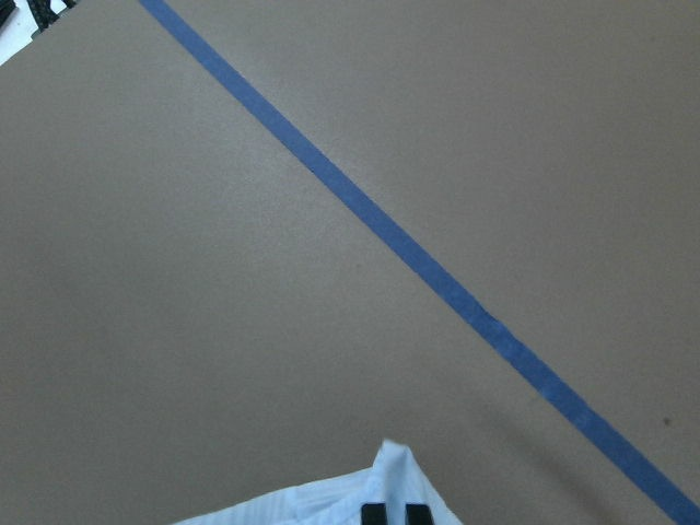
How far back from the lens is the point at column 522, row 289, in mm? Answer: approximately 212mm
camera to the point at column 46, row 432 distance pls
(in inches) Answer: approximately 8.4in
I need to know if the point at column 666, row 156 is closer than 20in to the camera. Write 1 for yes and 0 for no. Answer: 1
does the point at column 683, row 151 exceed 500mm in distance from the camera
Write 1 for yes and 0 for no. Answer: 0
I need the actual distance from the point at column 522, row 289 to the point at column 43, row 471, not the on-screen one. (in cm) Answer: approximately 21.4cm
